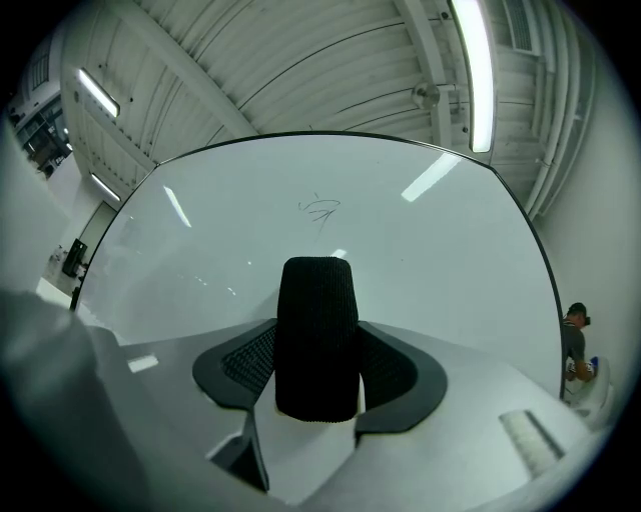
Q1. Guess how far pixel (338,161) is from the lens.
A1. Maybe 21.7cm.

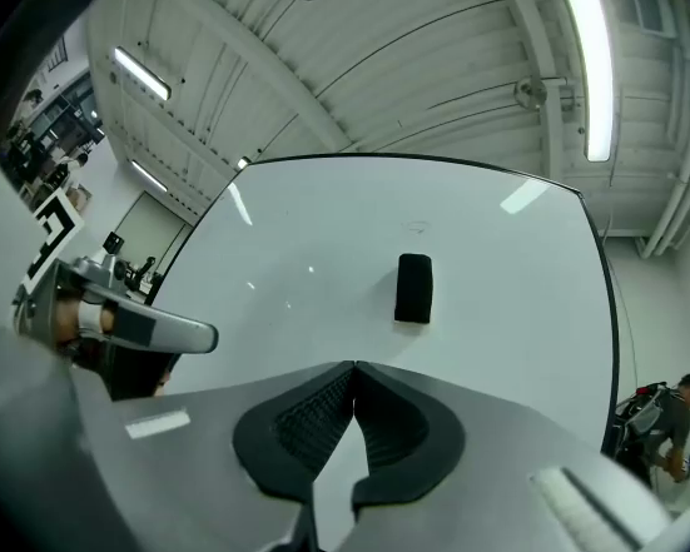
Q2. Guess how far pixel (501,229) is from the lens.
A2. Maybe 28.9cm.

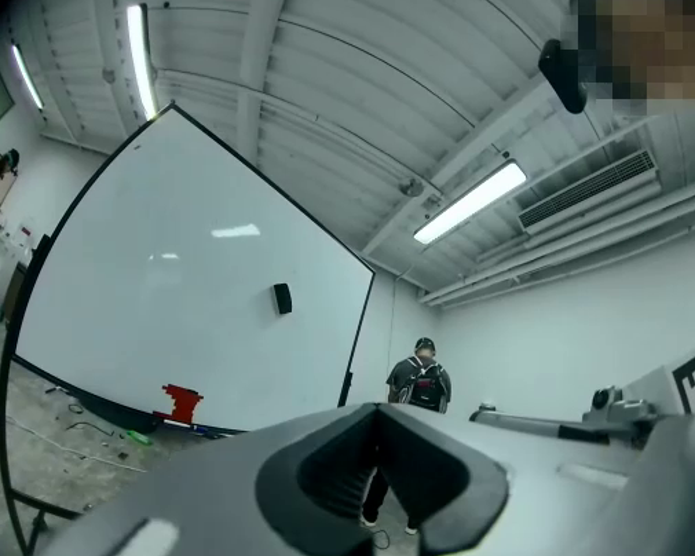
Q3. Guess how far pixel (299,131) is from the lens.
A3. Maybe 168.1cm.

